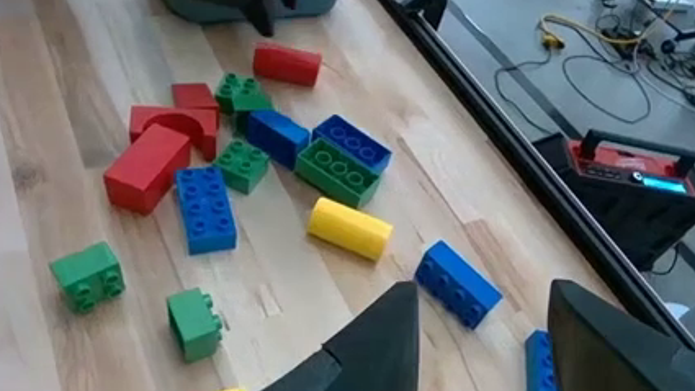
### What's the span of the blue block at (445, 275) along its longest direction?
A) 4 cm B) 6 cm C) 9 cm
B)

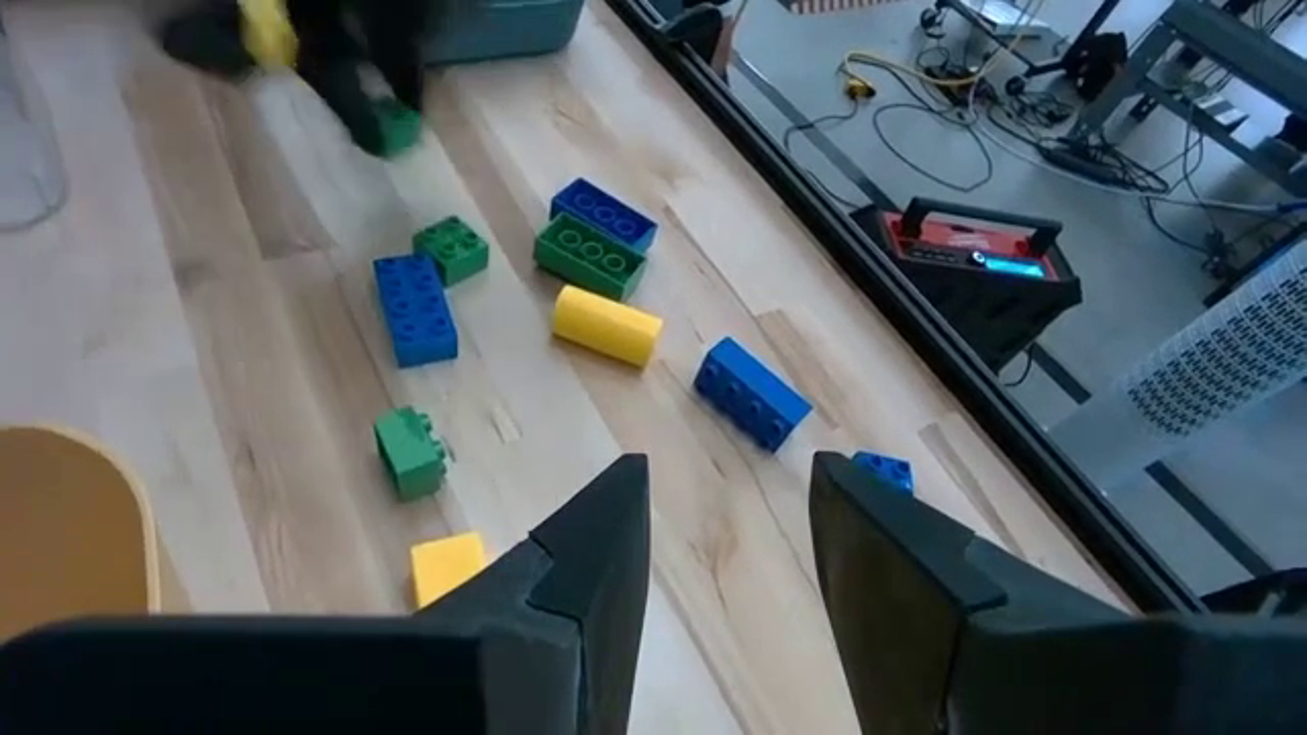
### What's the span of the yellow block at (597, 323) along its longest direction?
A) 21 cm B) 9 cm C) 6 cm D) 14 cm
C)

